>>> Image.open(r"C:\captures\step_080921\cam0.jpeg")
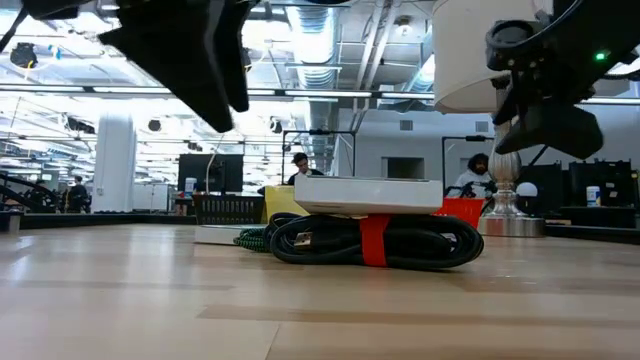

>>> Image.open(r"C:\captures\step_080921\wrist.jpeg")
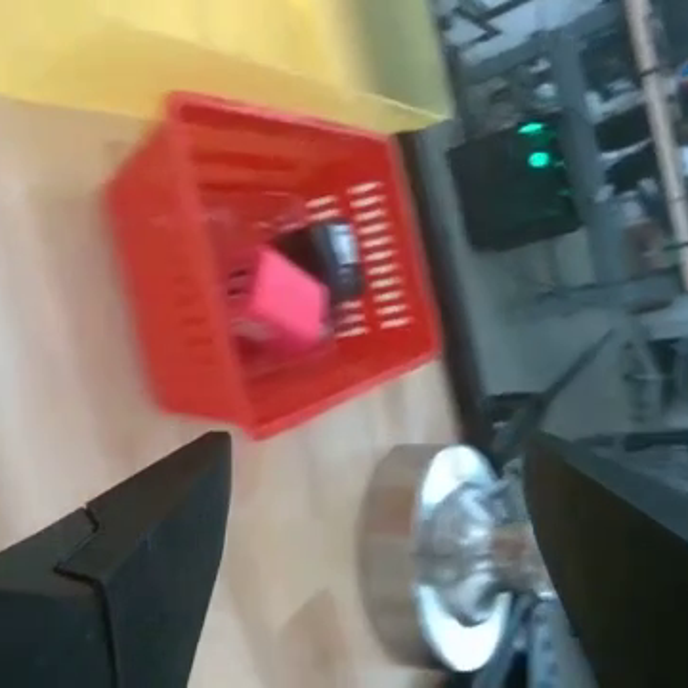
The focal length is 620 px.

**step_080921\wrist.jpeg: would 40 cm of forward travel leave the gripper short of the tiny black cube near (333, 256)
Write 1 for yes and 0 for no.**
0

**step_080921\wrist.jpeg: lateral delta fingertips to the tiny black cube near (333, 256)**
0.6 cm to the left

